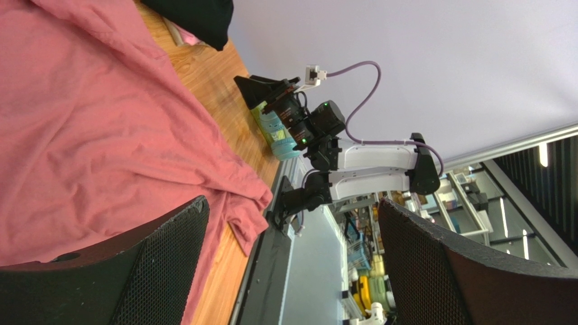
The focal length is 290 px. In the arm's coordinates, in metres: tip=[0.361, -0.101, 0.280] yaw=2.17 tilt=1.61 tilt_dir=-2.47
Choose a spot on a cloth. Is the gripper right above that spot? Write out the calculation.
Cloth: at (115, 150)
Where the gripper would land: (8, 295)
Error right in the picture ~ 0.010 m
Error up in the picture ~ 0.188 m
Picture right, in the arm's axes = (cos(yaw), sin(yaw)) = (cos(2.17), sin(2.17)) = (-0.564, 0.826)
Picture up, in the arm's axes = (-sin(yaw), cos(yaw)) = (-0.826, -0.564)
Move = error right * picture right + error up * picture up = 0.010 * (-0.564, 0.826) + 0.188 * (-0.826, -0.564) = (-0.161, -0.098) m
Target = tip + move = (0.361, -0.101) + (-0.161, -0.098) = (0.200, -0.199) m
Length of the move = sqrt((-0.161)**2 + (-0.098)**2) = 0.188 m
Lined up (within 0.02 m)? 0.188 >= 0.02, so no
